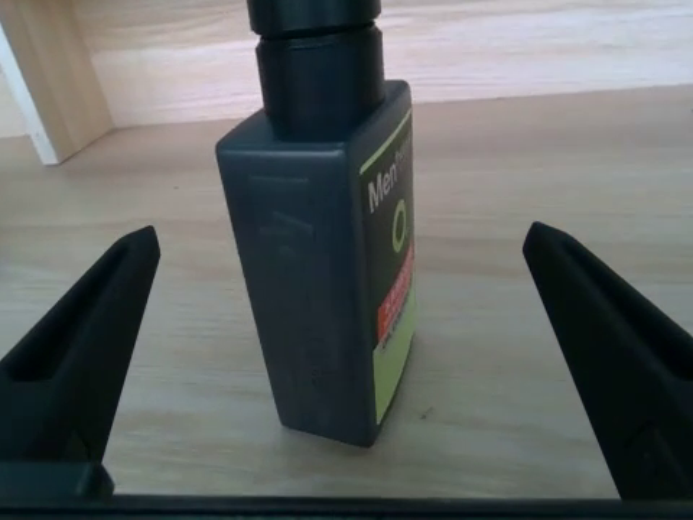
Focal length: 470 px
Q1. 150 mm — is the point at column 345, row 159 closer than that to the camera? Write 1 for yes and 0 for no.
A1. 1

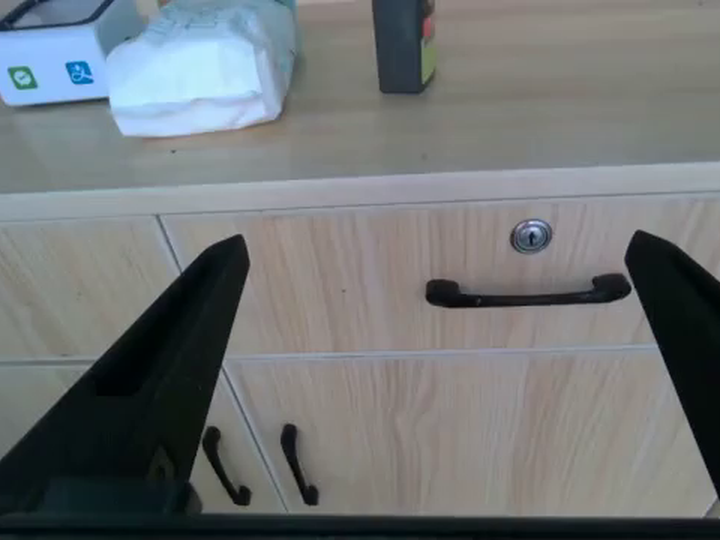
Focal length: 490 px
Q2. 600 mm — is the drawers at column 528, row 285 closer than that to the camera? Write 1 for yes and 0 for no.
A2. 1

